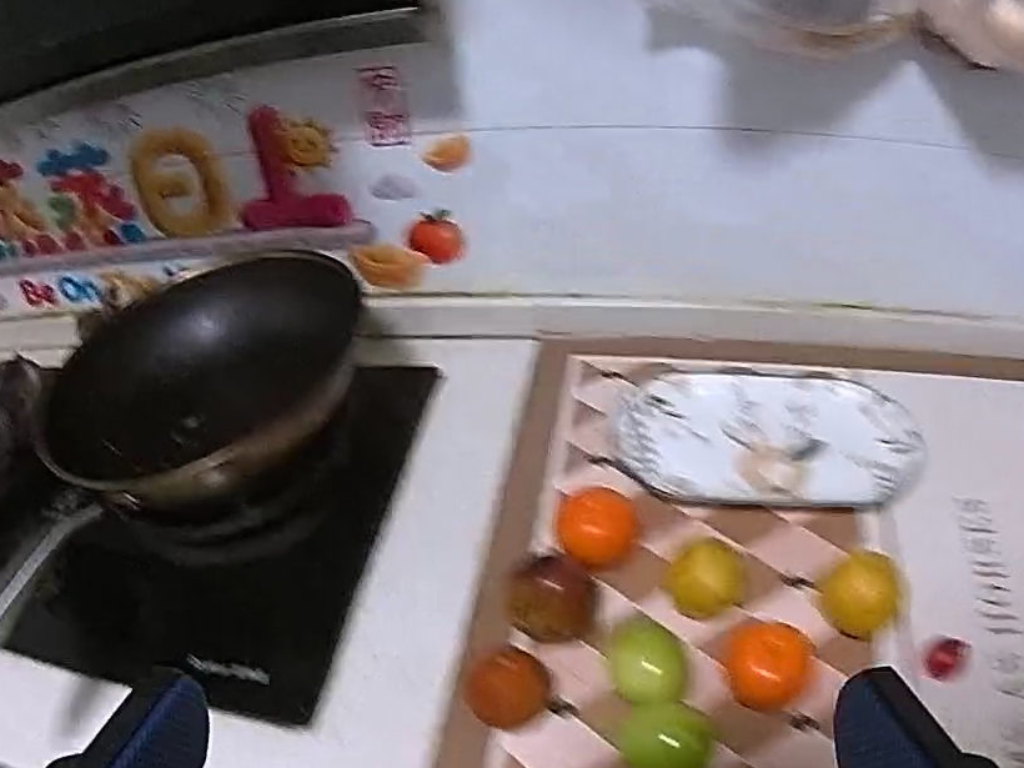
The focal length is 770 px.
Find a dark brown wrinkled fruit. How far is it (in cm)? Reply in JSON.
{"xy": [550, 590], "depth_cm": 52.6}
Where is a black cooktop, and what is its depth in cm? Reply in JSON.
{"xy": [134, 601], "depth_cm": 60.2}
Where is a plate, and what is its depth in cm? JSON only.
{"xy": [702, 437], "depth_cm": 68.1}
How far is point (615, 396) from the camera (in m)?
0.739
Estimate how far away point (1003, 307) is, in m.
0.704
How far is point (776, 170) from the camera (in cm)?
65.6
